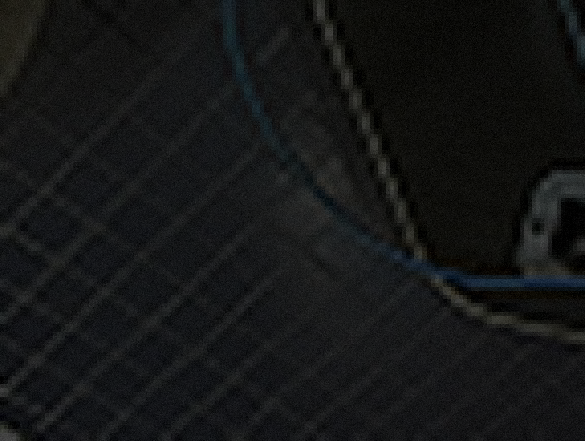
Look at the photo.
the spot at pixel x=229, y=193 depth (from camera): 721 millimetres.
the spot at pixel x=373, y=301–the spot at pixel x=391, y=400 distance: 129 millimetres.
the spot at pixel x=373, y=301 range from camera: 780 millimetres.
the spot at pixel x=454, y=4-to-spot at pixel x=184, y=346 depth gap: 476 millimetres.
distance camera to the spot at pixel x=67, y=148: 694 millimetres.
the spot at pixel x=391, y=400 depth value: 842 millimetres.
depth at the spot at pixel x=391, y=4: 319 millimetres.
